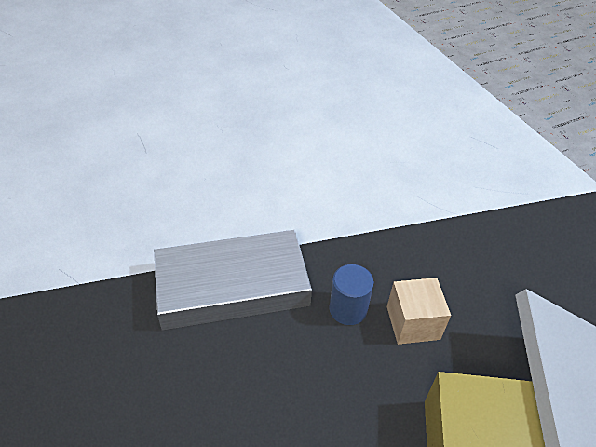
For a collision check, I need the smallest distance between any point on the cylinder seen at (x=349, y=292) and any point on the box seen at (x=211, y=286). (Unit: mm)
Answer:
13 mm
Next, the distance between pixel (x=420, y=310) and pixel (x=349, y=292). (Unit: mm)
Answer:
45 mm
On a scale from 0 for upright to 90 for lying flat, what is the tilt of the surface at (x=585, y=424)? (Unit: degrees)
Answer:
60°
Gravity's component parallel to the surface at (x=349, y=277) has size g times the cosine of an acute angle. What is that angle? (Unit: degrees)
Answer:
90°
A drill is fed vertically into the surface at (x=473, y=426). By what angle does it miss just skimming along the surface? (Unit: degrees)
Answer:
90°
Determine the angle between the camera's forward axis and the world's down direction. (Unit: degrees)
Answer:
42°
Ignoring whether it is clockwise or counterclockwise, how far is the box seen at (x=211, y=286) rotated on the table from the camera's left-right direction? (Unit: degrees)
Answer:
12°
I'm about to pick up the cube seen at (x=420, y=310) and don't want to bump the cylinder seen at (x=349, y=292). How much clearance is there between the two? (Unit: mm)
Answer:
14 mm
